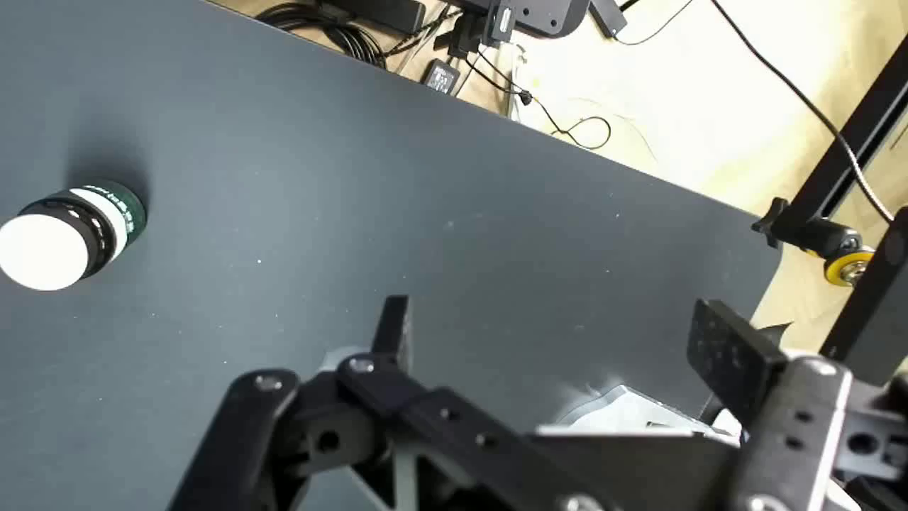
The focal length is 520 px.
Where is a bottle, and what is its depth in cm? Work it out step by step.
Location: (74, 229)
Edges: (51, 194), (89, 276)
Size in pixels = √((89 − 51)² + (276 − 194)²) = 90 px
True size ≈ 6.8 cm
Depth = focal length × true size ÷ size in pixels = 520 × 6.8 ÷ 90 = 39.3 cm
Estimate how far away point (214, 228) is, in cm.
49.1
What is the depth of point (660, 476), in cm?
8.6
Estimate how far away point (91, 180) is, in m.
0.452
